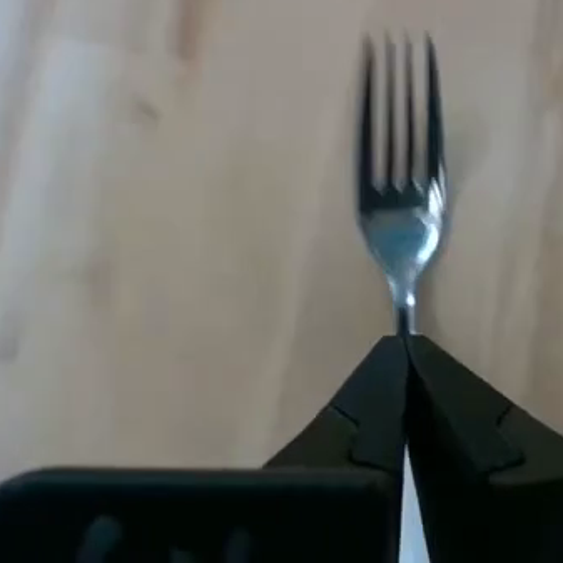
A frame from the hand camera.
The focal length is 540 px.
Straight-line range from the fingertips to the silver fork located at (401, 206): 4.5 cm.
